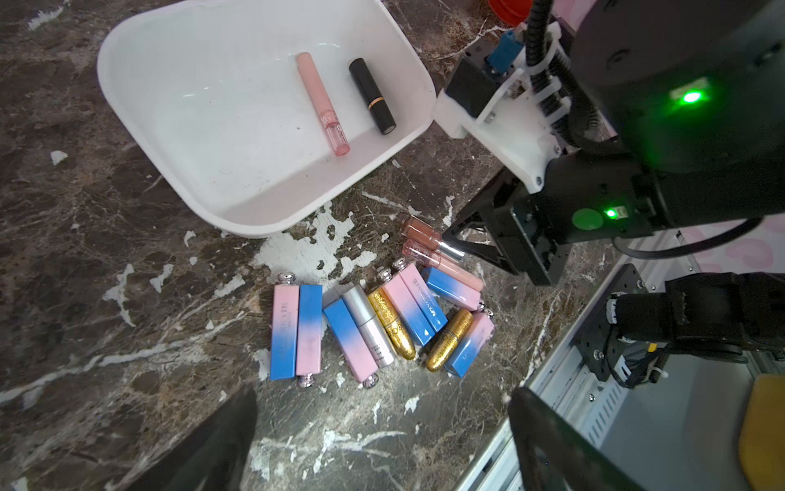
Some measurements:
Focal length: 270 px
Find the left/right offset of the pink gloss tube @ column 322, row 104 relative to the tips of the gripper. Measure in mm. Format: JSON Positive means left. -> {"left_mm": 62}
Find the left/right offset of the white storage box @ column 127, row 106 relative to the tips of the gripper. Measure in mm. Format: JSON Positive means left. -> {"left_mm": 167}
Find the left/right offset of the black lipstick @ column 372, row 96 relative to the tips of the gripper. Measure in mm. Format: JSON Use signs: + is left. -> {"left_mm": 12}
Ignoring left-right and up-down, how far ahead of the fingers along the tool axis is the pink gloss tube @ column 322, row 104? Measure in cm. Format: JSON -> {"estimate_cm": 24.7}
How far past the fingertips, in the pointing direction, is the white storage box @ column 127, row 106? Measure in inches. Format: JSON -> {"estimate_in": 5.3}
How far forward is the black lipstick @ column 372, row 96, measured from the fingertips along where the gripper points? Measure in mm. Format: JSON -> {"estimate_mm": 276}
